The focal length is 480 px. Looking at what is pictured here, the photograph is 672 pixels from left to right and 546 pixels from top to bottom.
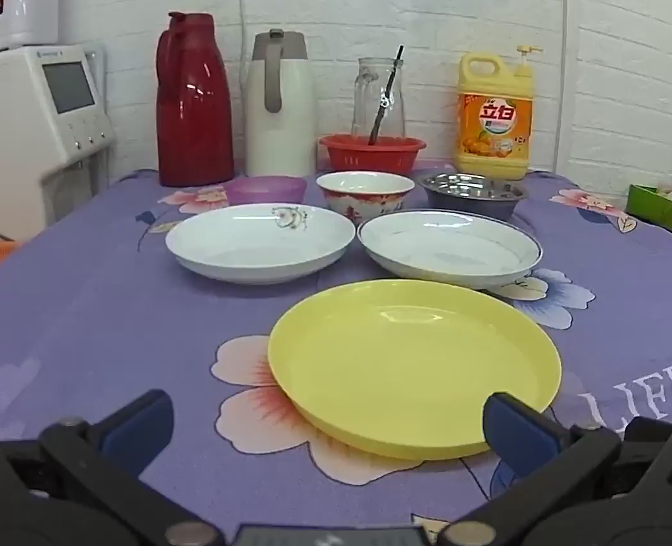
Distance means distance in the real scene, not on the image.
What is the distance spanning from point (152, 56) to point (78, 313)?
27.18 inches

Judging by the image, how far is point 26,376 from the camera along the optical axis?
0.269 m

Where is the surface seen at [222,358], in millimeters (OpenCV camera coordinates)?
(-75, 56, 308)

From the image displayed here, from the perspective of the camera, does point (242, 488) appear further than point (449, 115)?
No

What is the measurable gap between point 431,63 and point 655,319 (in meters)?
0.703

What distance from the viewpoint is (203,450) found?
9.00 inches

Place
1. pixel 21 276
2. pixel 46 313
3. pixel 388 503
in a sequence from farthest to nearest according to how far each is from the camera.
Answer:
pixel 21 276
pixel 46 313
pixel 388 503

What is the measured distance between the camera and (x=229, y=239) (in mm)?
488

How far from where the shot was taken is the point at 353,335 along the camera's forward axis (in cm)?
33.4

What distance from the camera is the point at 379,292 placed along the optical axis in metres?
0.367

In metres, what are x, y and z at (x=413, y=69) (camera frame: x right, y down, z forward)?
(0.153, -0.404, 0.881)

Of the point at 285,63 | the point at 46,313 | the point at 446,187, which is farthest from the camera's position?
the point at 285,63

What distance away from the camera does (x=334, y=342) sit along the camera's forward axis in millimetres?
324

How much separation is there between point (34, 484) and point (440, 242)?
45.3 cm

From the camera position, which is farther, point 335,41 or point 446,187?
point 335,41

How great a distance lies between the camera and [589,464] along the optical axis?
7.3cm

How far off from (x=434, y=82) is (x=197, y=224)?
2.066 ft

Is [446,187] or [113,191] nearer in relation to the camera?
[446,187]

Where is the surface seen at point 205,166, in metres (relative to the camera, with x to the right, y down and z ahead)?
(-0.219, -0.179, 0.772)

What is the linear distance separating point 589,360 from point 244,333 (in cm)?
24.8

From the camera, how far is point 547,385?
256 millimetres

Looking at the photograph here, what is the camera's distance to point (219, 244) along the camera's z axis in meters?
0.475

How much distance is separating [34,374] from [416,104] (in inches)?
33.08
